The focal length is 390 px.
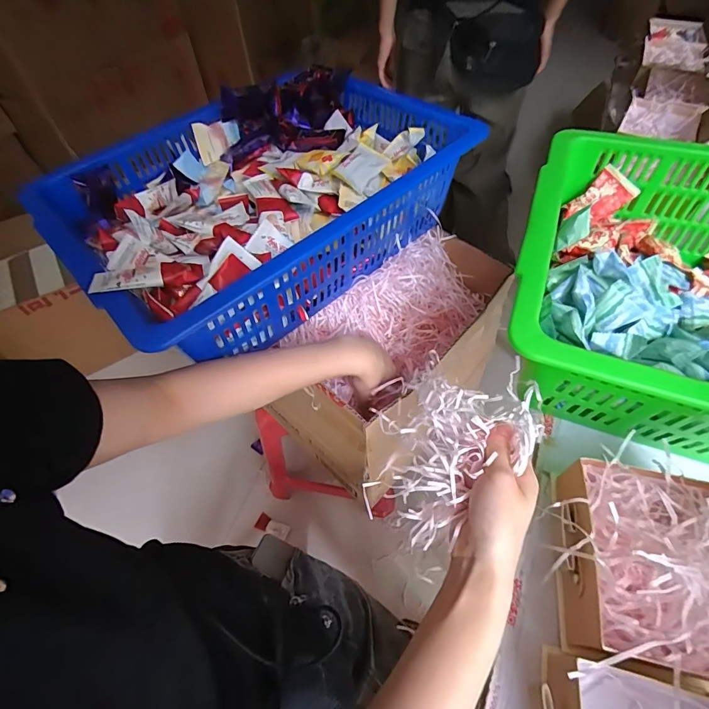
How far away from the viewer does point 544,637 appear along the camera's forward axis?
0.983ft

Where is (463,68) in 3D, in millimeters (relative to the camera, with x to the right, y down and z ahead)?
(230, -604, 823)

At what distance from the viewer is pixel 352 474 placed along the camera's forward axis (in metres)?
0.575

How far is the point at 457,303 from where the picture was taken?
0.588 metres

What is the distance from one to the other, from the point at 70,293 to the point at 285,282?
3.334 feet

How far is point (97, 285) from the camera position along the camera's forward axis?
349 millimetres

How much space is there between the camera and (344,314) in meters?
0.519

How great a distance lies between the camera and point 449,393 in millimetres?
352

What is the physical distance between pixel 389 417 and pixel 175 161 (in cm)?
44.4

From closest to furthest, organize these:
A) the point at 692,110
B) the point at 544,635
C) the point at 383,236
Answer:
the point at 544,635
the point at 383,236
the point at 692,110

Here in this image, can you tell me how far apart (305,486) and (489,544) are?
0.763 metres

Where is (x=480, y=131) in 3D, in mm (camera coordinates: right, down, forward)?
(155, -274, 480)

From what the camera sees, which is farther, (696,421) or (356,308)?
(356,308)

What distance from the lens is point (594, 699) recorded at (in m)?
0.281

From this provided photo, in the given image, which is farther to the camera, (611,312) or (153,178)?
(153,178)

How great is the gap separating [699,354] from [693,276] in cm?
16.5

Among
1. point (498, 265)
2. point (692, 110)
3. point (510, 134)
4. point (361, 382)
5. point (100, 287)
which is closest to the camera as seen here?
point (100, 287)

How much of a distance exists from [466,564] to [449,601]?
27 mm

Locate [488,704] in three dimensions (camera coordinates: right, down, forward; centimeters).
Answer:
(9.6, 25.2, 28.1)

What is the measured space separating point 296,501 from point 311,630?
25.42 inches

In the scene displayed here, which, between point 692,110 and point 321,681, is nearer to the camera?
point 321,681

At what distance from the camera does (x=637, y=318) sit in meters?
0.366

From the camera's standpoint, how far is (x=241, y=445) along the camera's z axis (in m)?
1.110
